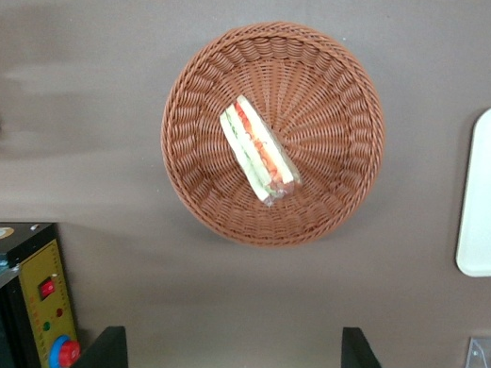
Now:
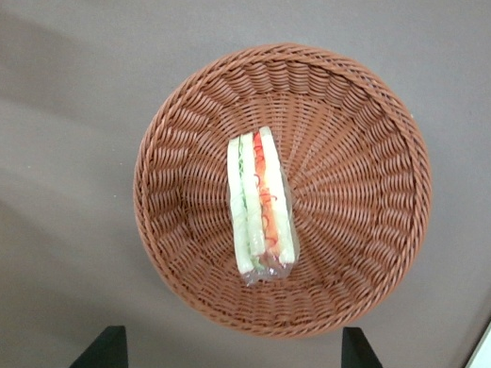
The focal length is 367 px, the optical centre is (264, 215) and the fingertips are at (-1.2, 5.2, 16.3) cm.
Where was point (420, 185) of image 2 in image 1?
[366, 90]
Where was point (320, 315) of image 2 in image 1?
[334, 212]
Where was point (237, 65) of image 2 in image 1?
[201, 62]
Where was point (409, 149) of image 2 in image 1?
[347, 68]
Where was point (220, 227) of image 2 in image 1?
[240, 181]
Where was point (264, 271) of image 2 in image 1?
[276, 193]
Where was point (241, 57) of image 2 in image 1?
[202, 54]
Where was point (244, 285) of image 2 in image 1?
[272, 213]
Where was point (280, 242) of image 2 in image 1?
[279, 170]
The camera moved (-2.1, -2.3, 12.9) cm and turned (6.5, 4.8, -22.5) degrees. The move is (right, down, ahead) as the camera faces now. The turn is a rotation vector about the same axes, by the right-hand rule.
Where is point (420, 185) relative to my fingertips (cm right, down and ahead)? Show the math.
In image 1: (366, 90)
Lens distortion: small
Corrected for the turn = (366, 90) rotated by (-6.5, -4.8, 22.5) degrees = (362, 176)
Parallax in x = 362 - 420 = -58 px
Pixels from centre = 362 - 264 = 98 px
Depth = (focal length · move right - pixels from centre · move ahead) / parallax = (367 · (-2.1) - 98 · 12.9) / (-58) = (-770.7 - 1264.2) / (-58) = -2034.9 / (-58) = 35.1 cm
Right of the camera = (x - centre x) · depth / focal length = (420 - 264) · 35.1 / 367 = 14.9 cm
Down from the camera = (y - centre y) · depth / focal length = (185 - 215) · 35.1 / 367 = -2.9 cm
From the fingertips = (right, down, depth) - fingertips = (14.9, -2.9, 35.1) - (-1.2, 5.2, 16.3) = (16.1, -8.1, 18.8) cm
Would closing now pinch that exact spot? no
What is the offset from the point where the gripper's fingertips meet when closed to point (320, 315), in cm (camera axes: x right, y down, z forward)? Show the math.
In image 1: (334, 212)
Lens distortion: small
Corrected for the turn = (334, 212) rotated by (-6.5, -4.8, 22.5) degrees = (292, 274)
Parallax in y = 274 - 315 = -41 px
Pixels from centre = 274 - 215 = 59 px
Depth = (focal length · move down - pixels from centre · move ahead) / parallax = (367 · (-2.3) - 59 · 12.9) / (-41) = (-844.1 - 761.1) / (-41) = -1605.2 / (-41) = 39.2 cm
Right of the camera = (x - centre x) · depth / focal length = (320 - 264) · 39.2 / 367 = 6.0 cm
Down from the camera = (y - centre y) · depth / focal length = (315 - 215) · 39.2 / 367 = 10.7 cm
From the fingertips = (right, down, depth) - fingertips = (6.0, 10.7, 39.2) - (-1.2, 5.2, 16.3) = (7.2, 5.5, 22.9) cm
Would closing now pinch that exact spot? no
